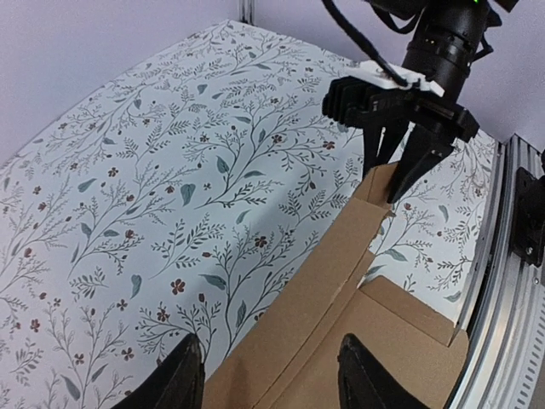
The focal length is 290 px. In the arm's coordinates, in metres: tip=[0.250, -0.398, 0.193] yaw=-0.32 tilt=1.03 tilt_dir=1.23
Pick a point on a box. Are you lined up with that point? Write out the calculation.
Box: pixel (298, 377)
Going straight down, the gripper lands at: (266, 358)
Error right in the picture ~ 0.035 m
Error up in the picture ~ -0.013 m
Picture right, in the arm's axes = (cos(yaw), sin(yaw)) = (cos(-0.32), sin(-0.32)) = (0.949, -0.315)
Picture up, in the arm's axes = (-sin(yaw), cos(yaw)) = (0.315, 0.949)
Move = error right * picture right + error up * picture up = 0.035 * (0.949, -0.315) + (-0.013) * (0.315, 0.949) = (0.029, -0.023) m
New position = tip + move = (0.250, -0.398) + (0.029, -0.023) = (0.279, -0.421) m
Distance to move = sqrt(0.029**2 + (-0.023)**2) = 0.037 m
Lined up (within 0.02 m)? 0.037 >= 0.02, so no
